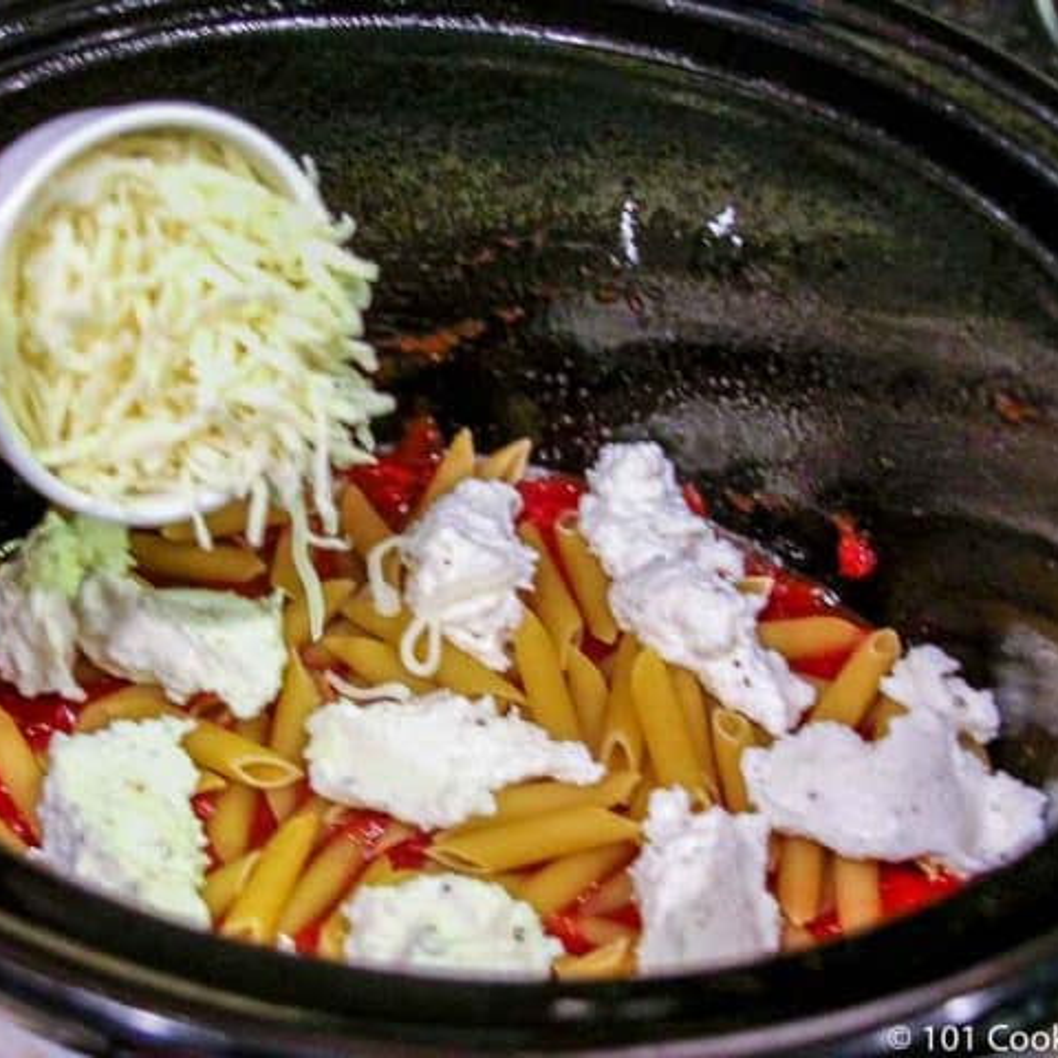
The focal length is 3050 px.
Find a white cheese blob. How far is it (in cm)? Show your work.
Position in the image: (895, 794)
Endpoints: (741, 768), (1043, 821)
Size in the image = sqrt((1043 - 741)^2 + (821 - 768)^2) = 307 px
Real size ≈ 6.4 cm
Distance from the camera = focal length * real size / size in the image = 3050 * 6.4 / 307 = 63.6 cm
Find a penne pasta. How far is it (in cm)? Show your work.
Position in the image: (532, 840)
Endpoints: (428, 856), (635, 823)
Size in the image = sqrt((635 - 428)^2 + (856 - 823)^2) = 210 px
Real size ≈ 4.3 cm
Distance from the camera = focal length * real size / size in the image = 3050 * 4.3 / 210 = 62.5 cm
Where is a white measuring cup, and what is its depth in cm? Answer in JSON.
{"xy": [1, 225], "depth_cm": 56.4}
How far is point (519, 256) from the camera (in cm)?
69.5
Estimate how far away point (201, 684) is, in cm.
64.9
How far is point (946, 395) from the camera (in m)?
0.654
